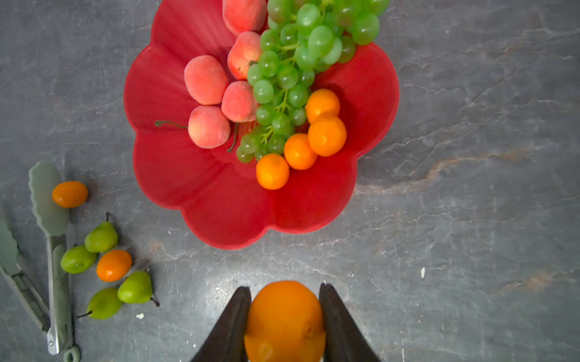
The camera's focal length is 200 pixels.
Along the approach axis only, how far from the fingertips to the red scalloped fruit bowl at pixel 220,204? Tell me briefly. Answer: 10.8 cm forward.
Estimate how far the red scalloped fruit bowl at pixel 220,204 sits to the left or right of the gripper tips. Tell me briefly. Answer: From here, 6.6 cm to the left.
